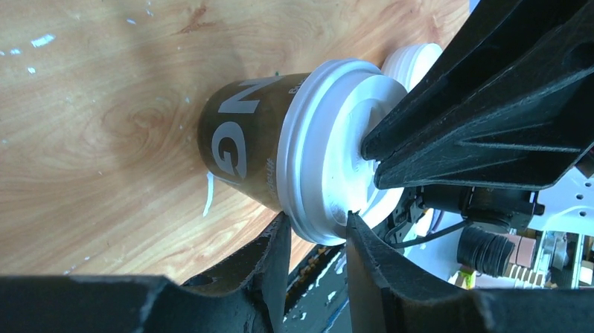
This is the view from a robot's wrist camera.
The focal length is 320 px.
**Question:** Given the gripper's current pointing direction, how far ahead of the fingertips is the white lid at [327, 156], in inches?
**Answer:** Around 0.2 inches

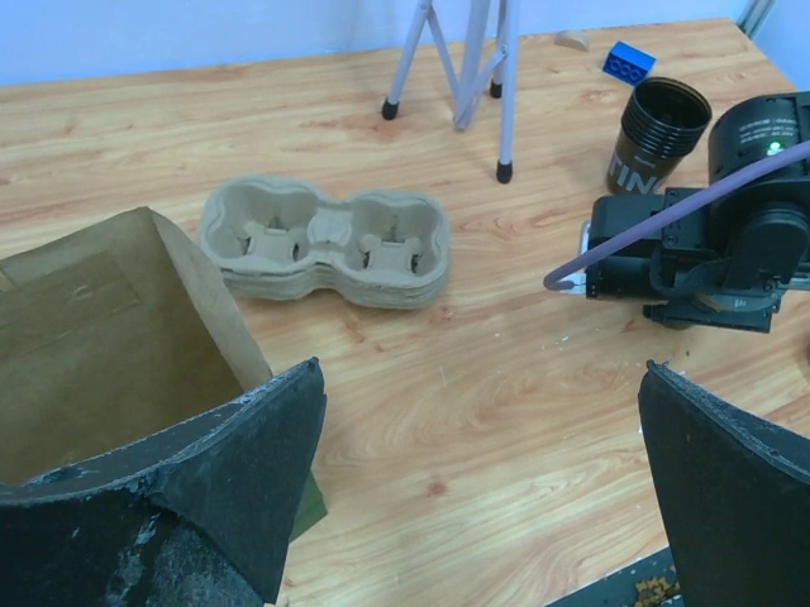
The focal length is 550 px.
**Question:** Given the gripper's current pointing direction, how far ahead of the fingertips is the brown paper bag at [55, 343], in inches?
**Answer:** Around 2.8 inches

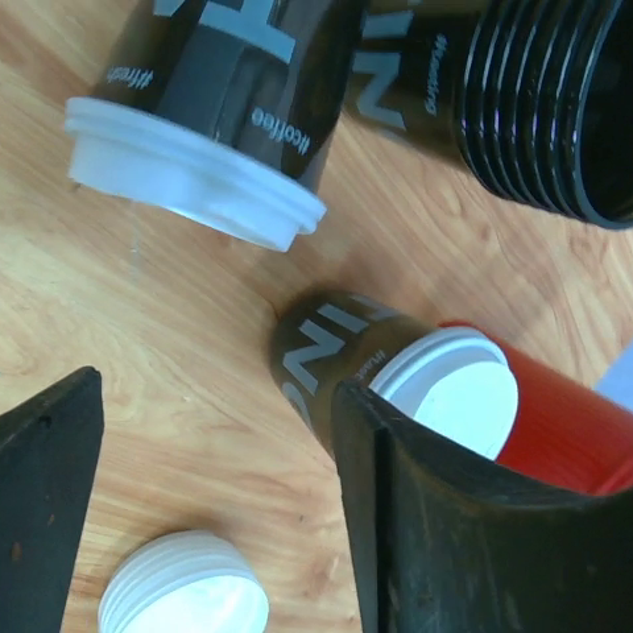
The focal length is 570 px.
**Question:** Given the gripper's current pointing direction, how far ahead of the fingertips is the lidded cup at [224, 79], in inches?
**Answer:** Around 2.3 inches

